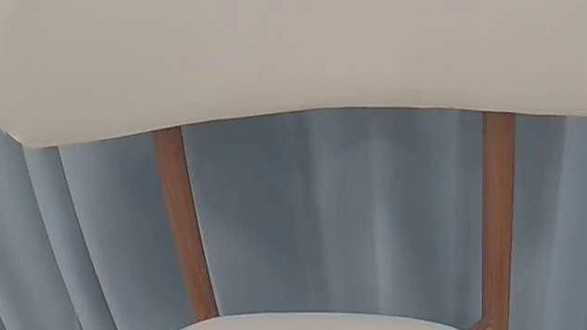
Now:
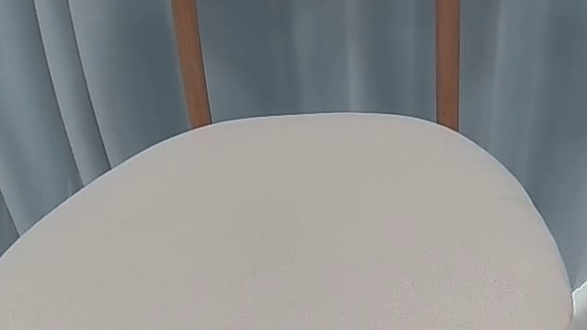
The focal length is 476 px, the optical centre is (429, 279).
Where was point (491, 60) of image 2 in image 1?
[551, 223]
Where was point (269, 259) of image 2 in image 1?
out of view
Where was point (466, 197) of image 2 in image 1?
out of view
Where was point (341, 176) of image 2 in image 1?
out of view
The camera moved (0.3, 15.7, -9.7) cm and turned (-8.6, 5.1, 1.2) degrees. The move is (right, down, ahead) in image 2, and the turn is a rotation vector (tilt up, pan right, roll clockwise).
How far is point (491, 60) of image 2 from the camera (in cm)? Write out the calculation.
Same point in image 1: (551, 223)
Lens distortion: too large to triangulate
Estimated depth ≈ 61.4 cm
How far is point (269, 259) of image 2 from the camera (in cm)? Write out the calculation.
Same point in image 1: out of view, so can't triangulate
Estimated depth ≈ 28.8 cm
